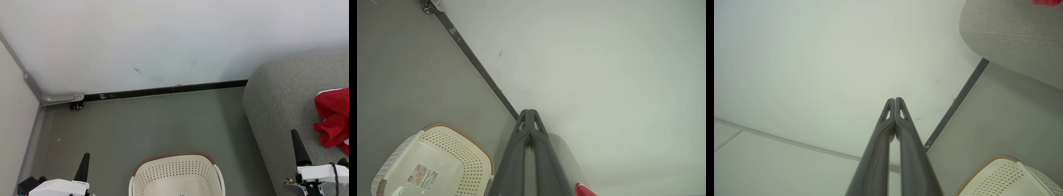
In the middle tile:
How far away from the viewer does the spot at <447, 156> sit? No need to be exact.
Approximately 44 cm.
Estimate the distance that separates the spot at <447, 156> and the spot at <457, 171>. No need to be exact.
Approximately 7 cm.
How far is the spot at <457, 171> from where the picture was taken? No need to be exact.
Approximately 46 cm.
